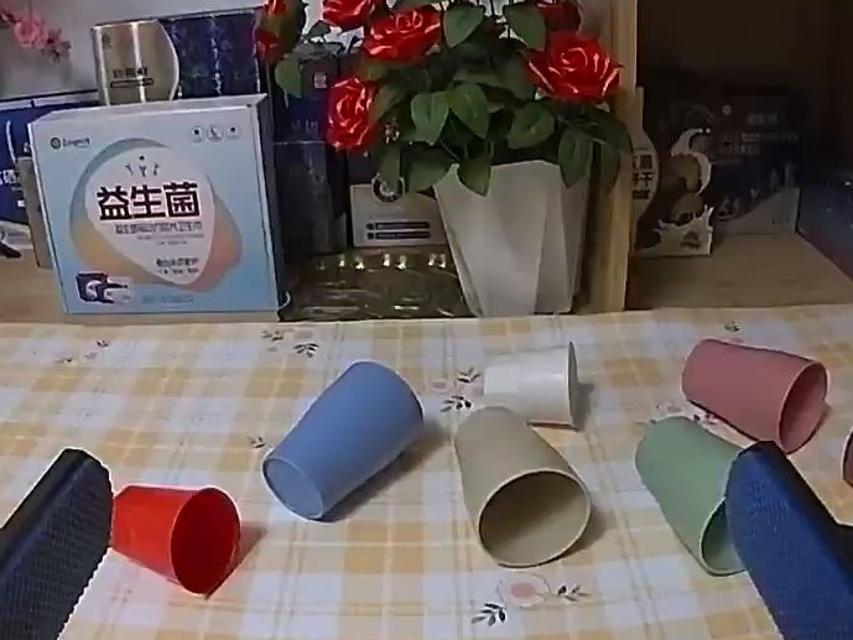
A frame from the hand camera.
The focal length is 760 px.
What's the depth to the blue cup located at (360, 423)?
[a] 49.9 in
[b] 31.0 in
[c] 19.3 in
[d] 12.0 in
c
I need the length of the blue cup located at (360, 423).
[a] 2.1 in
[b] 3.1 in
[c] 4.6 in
c
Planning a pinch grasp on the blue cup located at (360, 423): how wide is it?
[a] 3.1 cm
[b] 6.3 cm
b
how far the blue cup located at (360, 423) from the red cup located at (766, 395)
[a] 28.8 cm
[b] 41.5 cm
a
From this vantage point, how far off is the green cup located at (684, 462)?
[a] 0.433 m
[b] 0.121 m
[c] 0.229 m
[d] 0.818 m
a
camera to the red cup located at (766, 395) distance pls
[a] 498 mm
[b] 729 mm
a
